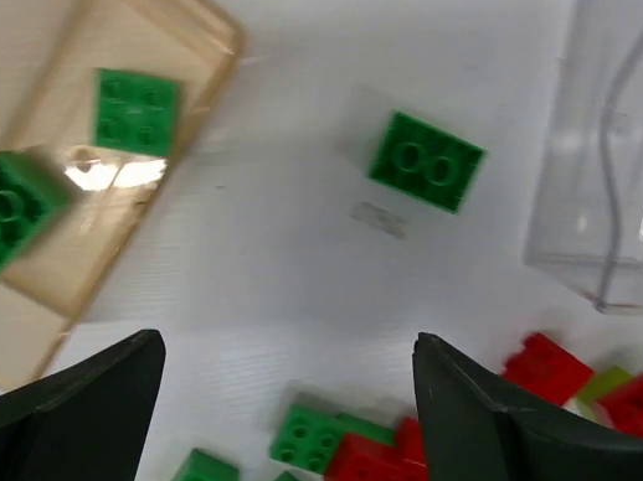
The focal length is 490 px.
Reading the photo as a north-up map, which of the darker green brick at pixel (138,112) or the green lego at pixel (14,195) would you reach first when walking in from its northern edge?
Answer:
The darker green brick.
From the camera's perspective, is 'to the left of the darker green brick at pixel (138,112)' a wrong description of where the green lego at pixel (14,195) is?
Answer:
No.
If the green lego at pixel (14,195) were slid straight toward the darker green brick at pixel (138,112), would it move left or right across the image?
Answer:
Right.
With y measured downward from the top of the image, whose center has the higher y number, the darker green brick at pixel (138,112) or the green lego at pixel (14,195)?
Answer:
The green lego.
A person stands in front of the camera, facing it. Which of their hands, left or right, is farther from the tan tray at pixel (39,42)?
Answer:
Left.
